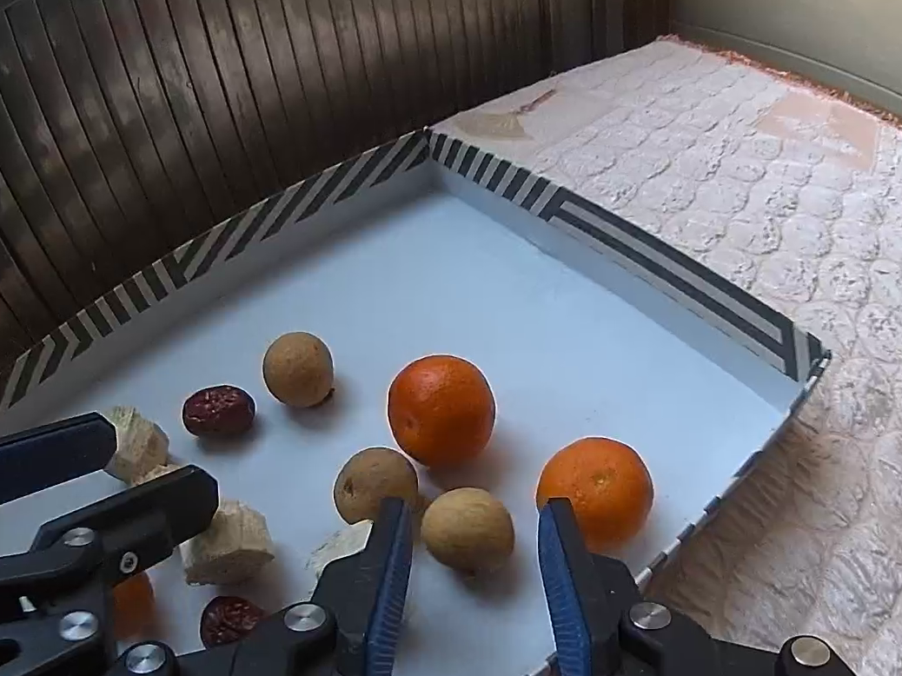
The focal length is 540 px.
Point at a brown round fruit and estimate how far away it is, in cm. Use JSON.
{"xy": [467, 530], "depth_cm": 13.2}
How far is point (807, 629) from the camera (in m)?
0.123
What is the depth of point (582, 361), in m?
0.195
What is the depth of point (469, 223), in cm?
25.7
